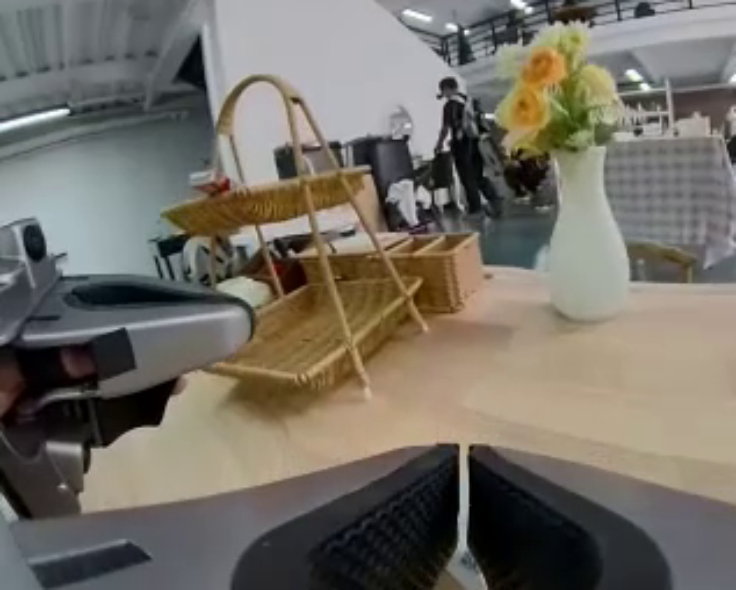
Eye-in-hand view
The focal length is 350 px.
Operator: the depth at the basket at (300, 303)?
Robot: 58.3 cm
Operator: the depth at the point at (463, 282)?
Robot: 48.9 cm
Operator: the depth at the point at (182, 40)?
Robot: 276.1 cm
